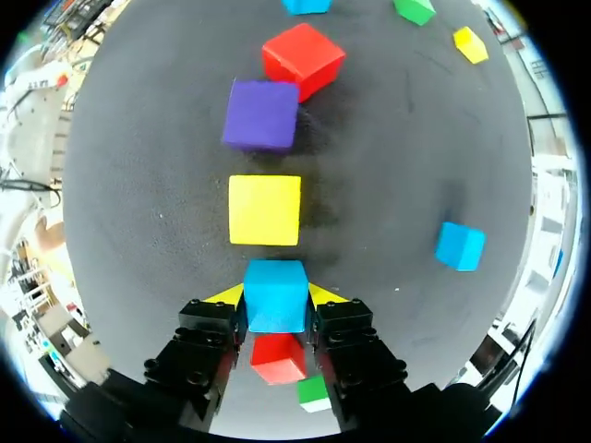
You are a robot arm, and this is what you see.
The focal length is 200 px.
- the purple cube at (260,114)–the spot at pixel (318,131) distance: 42 millimeters.
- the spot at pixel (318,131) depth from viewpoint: 103 millimeters.
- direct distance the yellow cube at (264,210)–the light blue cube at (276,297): 41 millimeters.
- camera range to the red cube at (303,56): 67 millimeters.
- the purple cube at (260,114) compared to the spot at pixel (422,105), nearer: The purple cube at (260,114).
